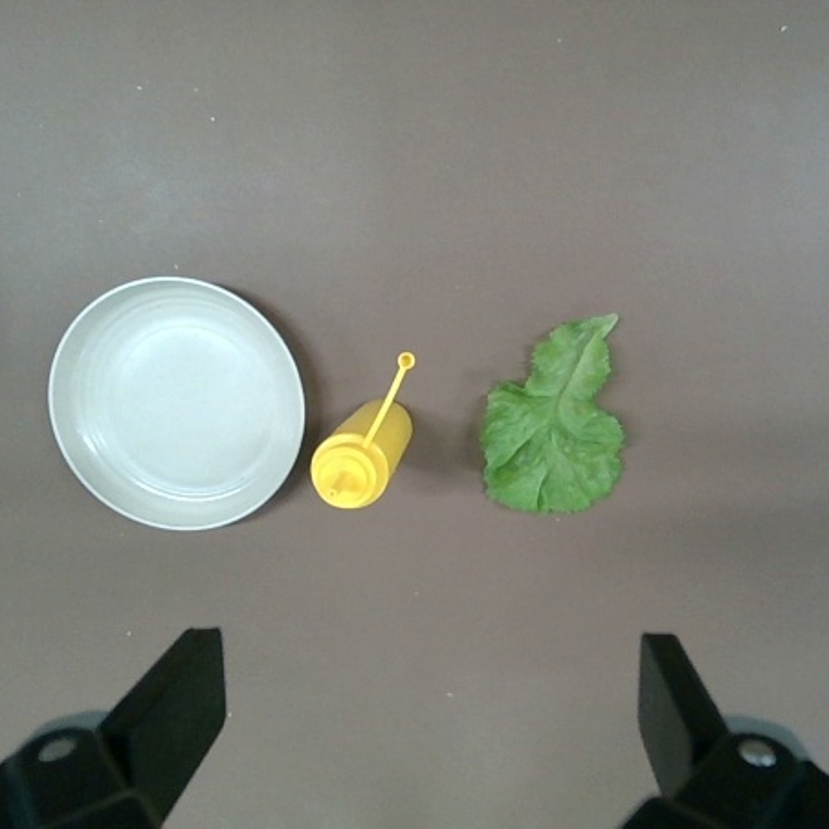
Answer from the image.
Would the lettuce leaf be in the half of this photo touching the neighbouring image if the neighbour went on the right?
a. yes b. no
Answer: a. yes
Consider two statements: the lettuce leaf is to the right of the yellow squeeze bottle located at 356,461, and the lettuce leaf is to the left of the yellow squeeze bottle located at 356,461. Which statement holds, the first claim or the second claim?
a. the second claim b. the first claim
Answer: b. the first claim
